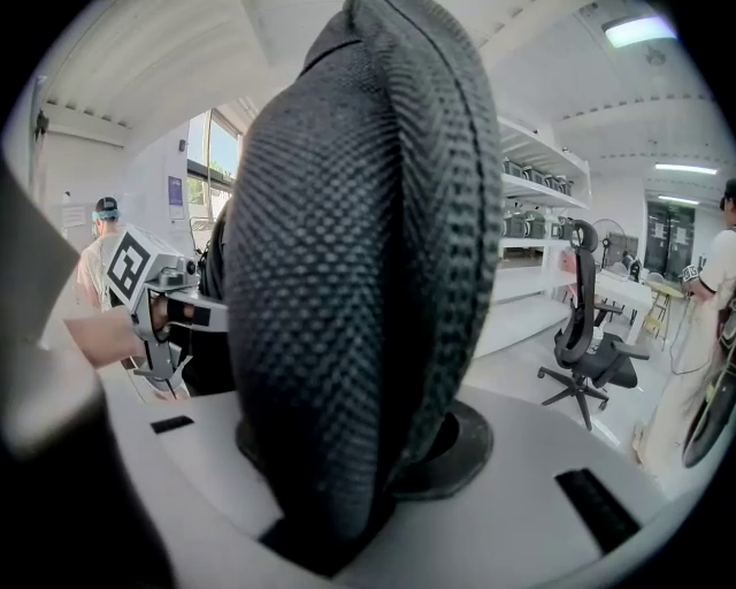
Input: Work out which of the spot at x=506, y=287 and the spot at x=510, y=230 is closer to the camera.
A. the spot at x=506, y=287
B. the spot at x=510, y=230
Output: B
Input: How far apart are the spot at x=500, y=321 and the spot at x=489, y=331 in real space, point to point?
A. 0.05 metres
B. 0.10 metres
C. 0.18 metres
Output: C
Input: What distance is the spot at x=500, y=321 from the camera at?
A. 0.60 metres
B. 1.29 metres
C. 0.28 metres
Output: B
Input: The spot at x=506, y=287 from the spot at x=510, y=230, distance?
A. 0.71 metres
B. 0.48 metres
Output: B
